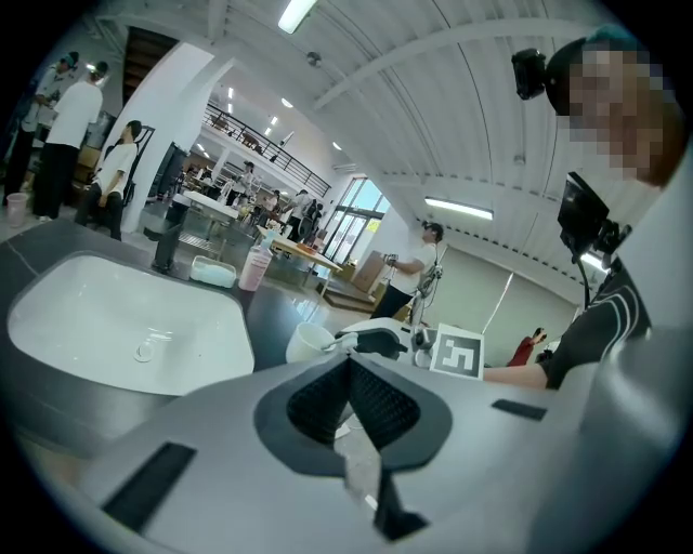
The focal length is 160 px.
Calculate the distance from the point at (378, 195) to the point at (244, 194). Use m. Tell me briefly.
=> About 3.67 m.
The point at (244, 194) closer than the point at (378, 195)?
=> yes
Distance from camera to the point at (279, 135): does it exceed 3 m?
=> yes
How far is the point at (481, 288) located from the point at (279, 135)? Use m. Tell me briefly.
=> About 6.95 m apart.
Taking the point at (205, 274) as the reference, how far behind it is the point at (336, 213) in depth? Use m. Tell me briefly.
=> Estimated 5.17 m.
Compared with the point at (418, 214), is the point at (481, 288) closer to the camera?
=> yes
